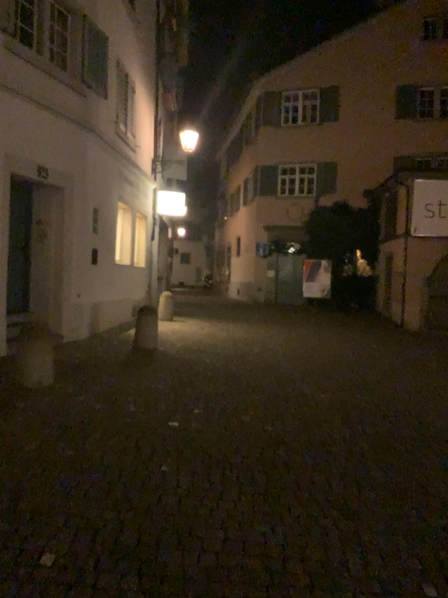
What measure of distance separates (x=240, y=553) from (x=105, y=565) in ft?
2.21

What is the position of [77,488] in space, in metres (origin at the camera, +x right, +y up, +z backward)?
(-0.90, -1.21, -3.10)

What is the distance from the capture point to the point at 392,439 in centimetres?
443

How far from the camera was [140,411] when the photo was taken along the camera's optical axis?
463 cm

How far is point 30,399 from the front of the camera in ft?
15.4

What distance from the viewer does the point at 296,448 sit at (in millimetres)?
4078

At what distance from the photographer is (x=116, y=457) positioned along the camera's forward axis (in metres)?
3.59

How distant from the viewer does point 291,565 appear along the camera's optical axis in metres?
2.50

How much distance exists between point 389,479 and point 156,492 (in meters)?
1.69

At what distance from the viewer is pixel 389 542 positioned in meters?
2.79

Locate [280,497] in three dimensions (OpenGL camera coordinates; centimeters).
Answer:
(36, -131, -320)

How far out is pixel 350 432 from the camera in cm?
455

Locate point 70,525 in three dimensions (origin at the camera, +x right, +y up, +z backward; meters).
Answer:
(-0.82, -1.24, -2.69)

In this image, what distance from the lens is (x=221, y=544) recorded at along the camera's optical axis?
8.64ft
